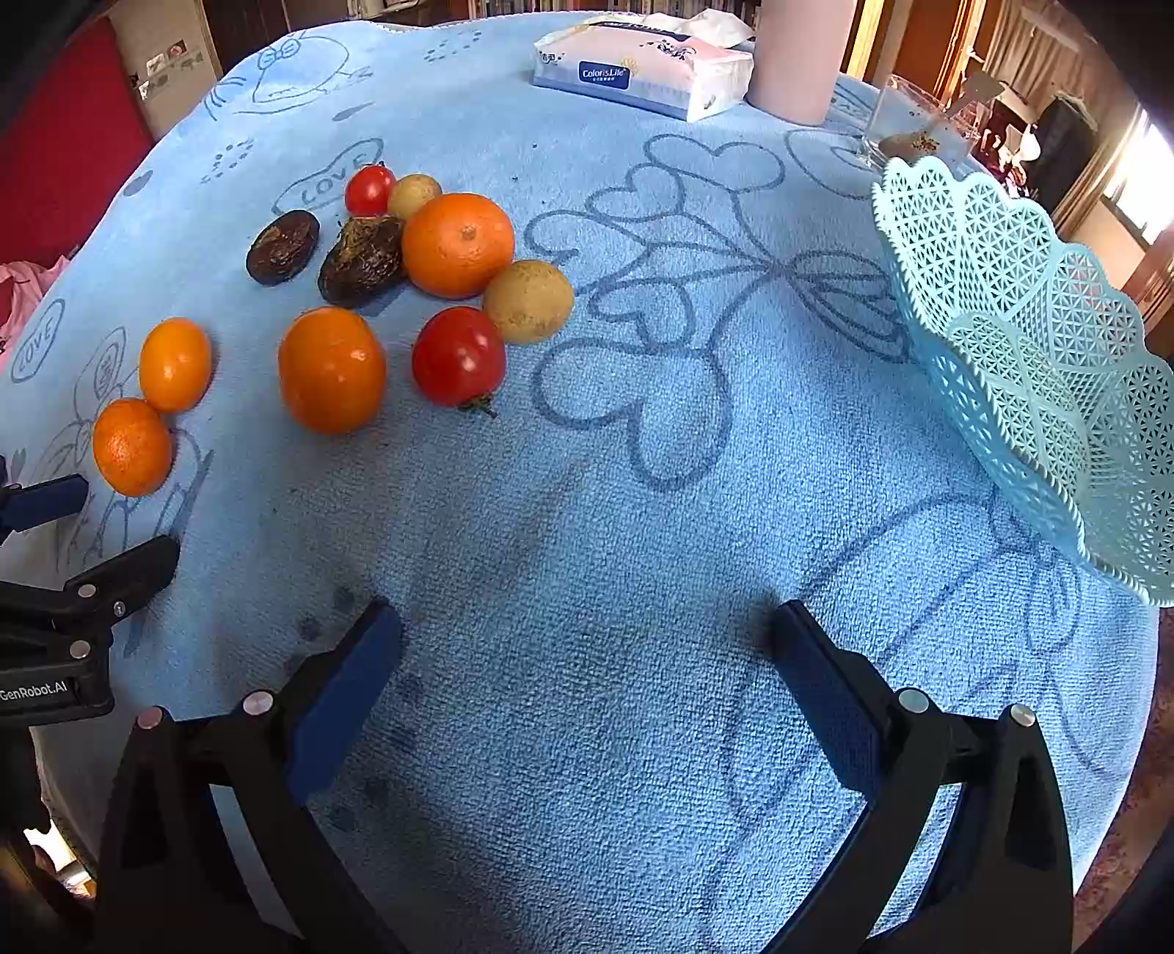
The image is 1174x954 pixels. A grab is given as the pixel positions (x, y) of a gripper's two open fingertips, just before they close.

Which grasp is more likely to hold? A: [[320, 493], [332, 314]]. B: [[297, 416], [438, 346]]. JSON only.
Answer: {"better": "A", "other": "blocked"}

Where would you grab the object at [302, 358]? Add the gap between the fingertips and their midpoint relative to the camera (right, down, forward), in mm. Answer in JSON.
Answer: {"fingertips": [[276, 448], [409, 329]], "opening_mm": 56, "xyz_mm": [-74, -29, 122]}

